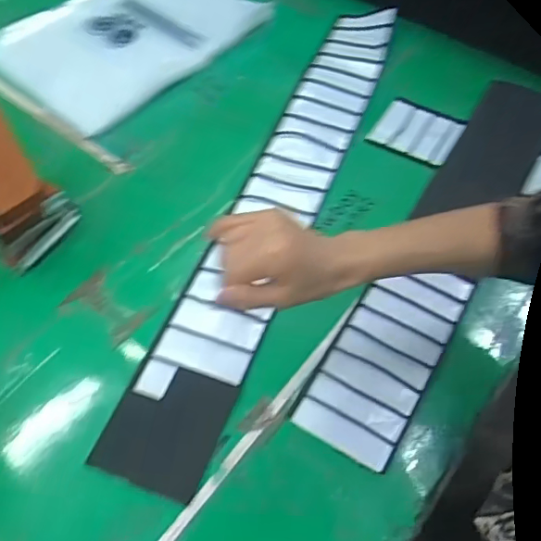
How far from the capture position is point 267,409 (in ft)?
1.670

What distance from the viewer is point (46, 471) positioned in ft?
1.592

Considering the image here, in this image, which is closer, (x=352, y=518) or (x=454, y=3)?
(x=352, y=518)

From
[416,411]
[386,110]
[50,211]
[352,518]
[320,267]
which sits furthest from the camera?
[386,110]

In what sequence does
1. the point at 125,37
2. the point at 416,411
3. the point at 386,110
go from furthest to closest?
1. the point at 125,37
2. the point at 386,110
3. the point at 416,411

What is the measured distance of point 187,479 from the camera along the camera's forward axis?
476mm

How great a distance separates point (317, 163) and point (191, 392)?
1.071 ft

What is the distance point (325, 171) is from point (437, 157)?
14.0 cm

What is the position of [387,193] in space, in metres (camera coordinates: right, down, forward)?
(0.139, -0.092, 0.662)

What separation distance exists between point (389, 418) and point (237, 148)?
0.392m

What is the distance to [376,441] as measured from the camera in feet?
1.615

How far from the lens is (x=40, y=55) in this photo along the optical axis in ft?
2.800

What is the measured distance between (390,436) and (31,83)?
0.776 meters

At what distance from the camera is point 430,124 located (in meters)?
0.728

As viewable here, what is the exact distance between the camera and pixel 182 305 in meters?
0.567

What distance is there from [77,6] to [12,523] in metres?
0.753

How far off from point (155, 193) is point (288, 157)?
170mm

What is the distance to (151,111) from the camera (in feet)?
2.418

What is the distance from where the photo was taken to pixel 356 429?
0.499 metres

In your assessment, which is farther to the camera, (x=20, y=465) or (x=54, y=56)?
(x=54, y=56)

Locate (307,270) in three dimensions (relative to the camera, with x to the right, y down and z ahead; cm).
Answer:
(2.7, 0.0, 41.1)

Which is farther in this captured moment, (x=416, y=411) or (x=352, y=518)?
(x=416, y=411)

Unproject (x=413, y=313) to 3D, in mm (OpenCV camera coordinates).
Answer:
(144, 43, 563)
